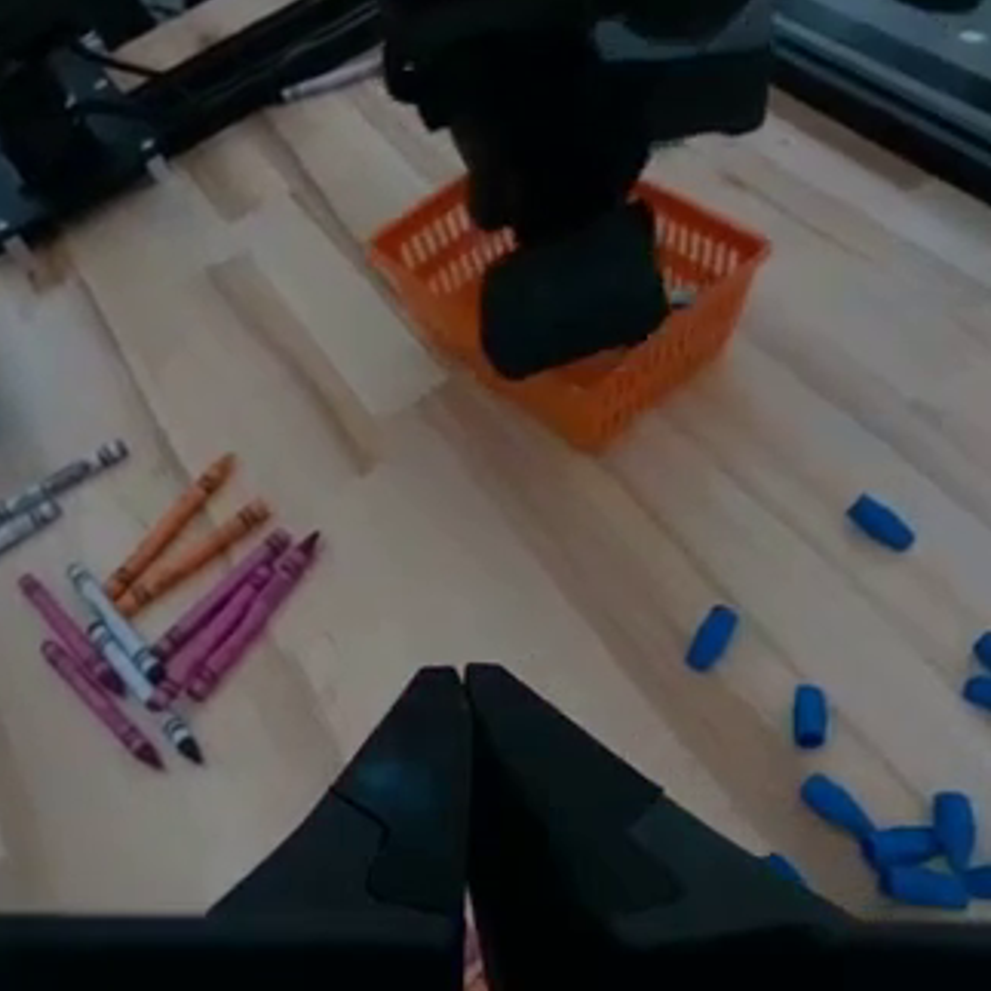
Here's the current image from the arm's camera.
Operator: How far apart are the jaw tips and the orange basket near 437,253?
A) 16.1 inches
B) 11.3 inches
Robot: A
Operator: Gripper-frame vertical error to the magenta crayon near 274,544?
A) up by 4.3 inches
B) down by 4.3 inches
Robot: B
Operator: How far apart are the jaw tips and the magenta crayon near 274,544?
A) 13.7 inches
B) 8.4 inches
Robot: A
